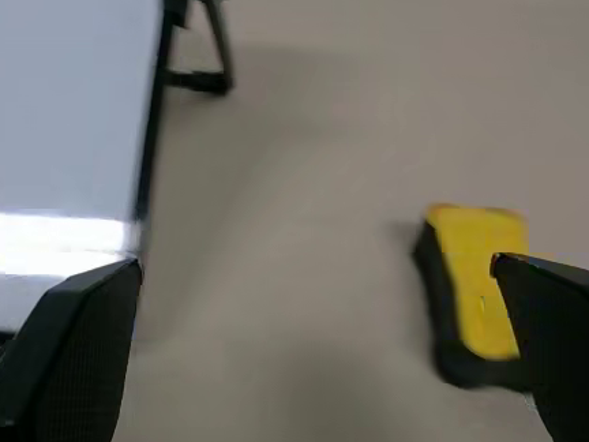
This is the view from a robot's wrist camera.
Depth reading at the eraser seen at (475,293), in cm? Roughly is fine.
Answer:
About 19 cm.
From the camera, how far is the point at (220,396), in cm? Roughly is fine.
Answer:
About 16 cm.
I want the one farther from the camera, the point at (153,102) or the point at (585,367).
Answer:
The point at (153,102).
